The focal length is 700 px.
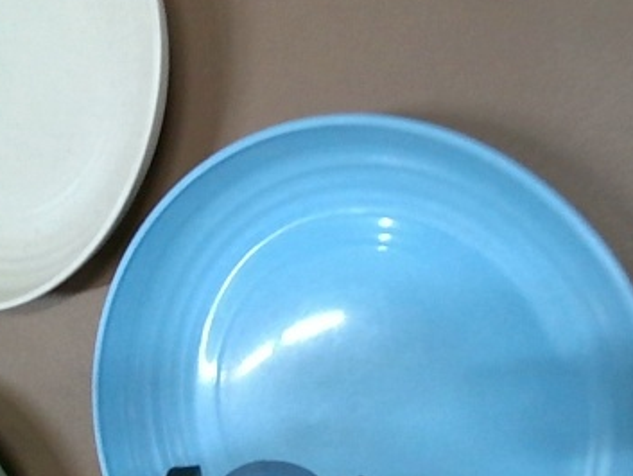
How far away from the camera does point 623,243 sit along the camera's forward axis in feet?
0.699

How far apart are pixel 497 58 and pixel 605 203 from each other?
0.058 meters

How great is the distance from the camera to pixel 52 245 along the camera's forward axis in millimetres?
299

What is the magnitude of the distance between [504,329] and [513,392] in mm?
20

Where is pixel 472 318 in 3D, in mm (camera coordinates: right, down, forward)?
(51, 26, 226)

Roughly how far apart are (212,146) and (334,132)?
0.215 feet

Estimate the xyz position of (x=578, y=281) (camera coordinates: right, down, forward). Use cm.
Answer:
(7.7, 1.3, 20.4)

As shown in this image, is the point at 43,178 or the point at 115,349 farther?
the point at 43,178

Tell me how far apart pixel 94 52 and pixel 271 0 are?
8.3cm

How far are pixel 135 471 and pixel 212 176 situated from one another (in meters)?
0.118

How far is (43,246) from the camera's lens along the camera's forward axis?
0.301 m

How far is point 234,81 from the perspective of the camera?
267 millimetres

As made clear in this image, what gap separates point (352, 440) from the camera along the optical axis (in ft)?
0.802

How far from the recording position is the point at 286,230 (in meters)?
0.252

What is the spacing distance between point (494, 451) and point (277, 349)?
85 millimetres

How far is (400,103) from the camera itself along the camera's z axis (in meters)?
0.241

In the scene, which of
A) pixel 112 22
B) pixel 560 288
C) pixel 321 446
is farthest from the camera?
pixel 112 22

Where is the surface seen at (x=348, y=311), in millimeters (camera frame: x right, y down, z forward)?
(11, 26, 245)

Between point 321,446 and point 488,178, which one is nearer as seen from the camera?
point 488,178

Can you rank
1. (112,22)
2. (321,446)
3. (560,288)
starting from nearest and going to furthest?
(560,288), (321,446), (112,22)

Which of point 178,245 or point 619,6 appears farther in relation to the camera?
point 178,245

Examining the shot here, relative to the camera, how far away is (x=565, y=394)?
21.3 cm

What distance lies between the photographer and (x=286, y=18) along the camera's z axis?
25.8 centimetres
